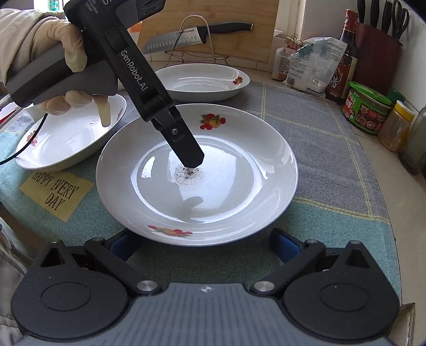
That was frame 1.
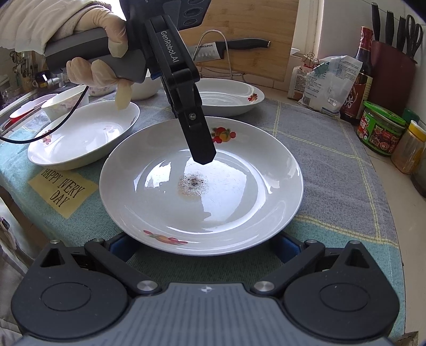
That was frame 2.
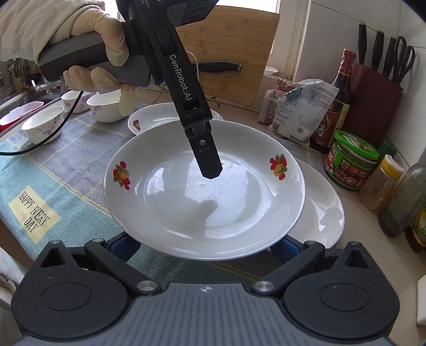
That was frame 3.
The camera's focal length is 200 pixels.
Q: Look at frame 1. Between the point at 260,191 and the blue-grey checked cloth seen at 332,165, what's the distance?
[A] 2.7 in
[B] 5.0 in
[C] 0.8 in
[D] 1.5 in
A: B
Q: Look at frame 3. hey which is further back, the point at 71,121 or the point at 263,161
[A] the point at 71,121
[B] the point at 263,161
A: A
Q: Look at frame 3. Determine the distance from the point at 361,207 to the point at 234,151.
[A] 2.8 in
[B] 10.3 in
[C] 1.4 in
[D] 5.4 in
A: B
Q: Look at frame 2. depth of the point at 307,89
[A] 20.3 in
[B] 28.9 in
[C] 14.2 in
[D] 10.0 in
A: C
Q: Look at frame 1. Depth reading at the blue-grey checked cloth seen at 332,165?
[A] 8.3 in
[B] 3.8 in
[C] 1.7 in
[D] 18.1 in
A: A
